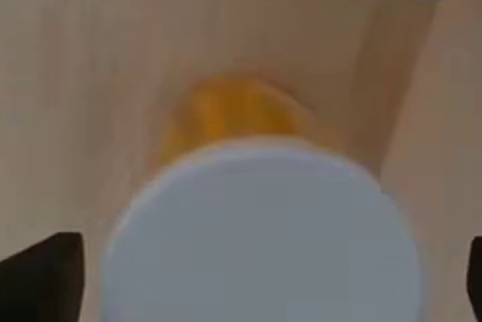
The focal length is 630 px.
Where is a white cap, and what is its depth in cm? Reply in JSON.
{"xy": [266, 278], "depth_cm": 9.1}
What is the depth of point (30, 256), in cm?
9.4
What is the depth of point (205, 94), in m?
0.144
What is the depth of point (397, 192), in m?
0.163
